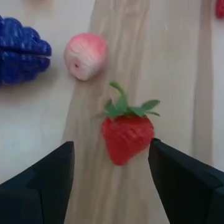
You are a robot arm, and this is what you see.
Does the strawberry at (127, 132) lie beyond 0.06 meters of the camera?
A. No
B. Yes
B
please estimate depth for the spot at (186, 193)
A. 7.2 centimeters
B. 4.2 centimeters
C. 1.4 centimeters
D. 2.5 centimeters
A
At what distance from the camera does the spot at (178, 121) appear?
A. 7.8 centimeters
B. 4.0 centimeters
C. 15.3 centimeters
C
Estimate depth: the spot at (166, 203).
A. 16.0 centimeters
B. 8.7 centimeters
B
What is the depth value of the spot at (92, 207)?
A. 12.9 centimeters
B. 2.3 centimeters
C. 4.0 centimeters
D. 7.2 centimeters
A
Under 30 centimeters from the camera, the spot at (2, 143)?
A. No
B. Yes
B
